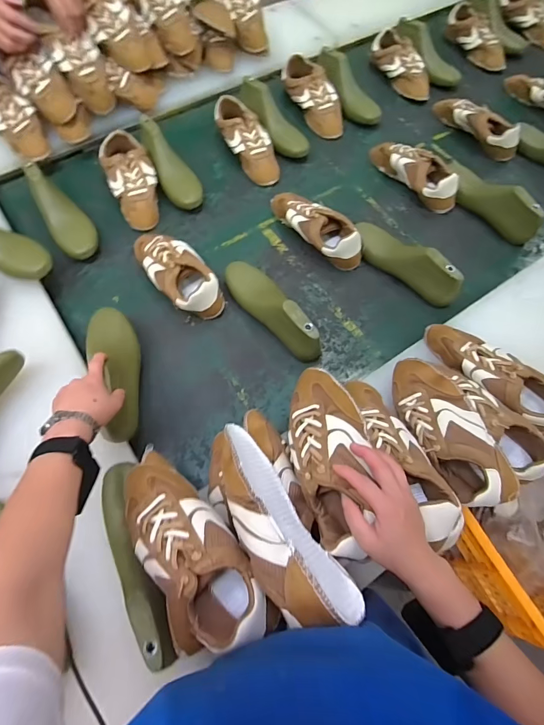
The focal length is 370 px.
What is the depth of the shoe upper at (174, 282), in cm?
74.1
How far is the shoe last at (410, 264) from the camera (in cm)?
75.8
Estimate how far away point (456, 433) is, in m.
0.536
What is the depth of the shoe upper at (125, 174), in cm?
83.6
